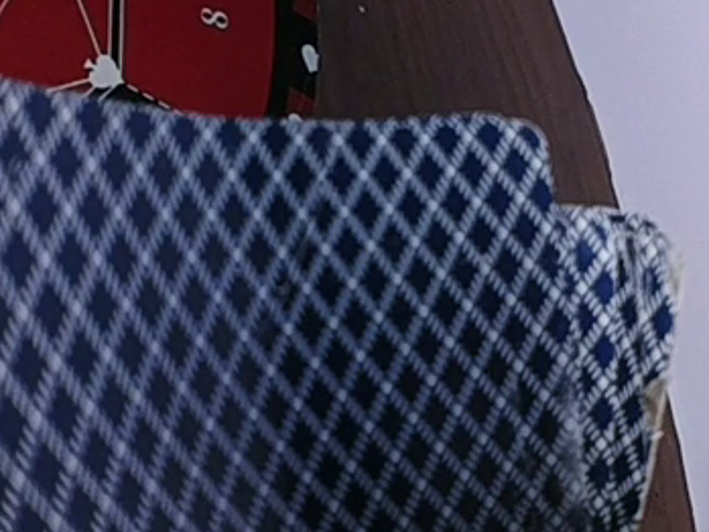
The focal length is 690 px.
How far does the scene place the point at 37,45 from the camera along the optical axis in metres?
0.24

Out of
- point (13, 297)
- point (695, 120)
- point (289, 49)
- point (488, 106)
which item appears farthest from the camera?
point (695, 120)

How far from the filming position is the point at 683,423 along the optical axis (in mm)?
485

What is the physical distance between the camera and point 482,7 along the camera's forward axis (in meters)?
0.44

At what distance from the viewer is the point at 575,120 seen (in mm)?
482

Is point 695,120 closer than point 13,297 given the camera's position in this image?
No

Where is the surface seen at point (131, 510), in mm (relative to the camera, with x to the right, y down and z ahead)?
(-16, 18, 46)

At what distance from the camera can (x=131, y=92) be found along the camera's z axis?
0.880 feet

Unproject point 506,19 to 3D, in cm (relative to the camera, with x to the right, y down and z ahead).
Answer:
(10.6, -17.3, 45.4)

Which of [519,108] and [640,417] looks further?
[519,108]

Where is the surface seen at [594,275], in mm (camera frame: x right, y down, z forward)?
(21, 1, 59)

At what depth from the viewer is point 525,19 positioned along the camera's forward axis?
471mm

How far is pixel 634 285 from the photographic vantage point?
0.197 feet

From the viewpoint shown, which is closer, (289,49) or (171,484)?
(171,484)

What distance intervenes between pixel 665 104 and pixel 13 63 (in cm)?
42.6

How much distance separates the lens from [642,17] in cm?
46.0

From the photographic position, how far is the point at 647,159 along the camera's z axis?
1.572ft

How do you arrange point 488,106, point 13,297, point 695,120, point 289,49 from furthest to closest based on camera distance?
point 695,120, point 488,106, point 289,49, point 13,297

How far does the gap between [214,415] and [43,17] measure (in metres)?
0.26

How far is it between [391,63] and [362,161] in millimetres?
335

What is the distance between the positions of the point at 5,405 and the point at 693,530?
0.56m

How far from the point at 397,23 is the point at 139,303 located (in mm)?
367

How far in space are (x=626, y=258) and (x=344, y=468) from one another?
0.103ft
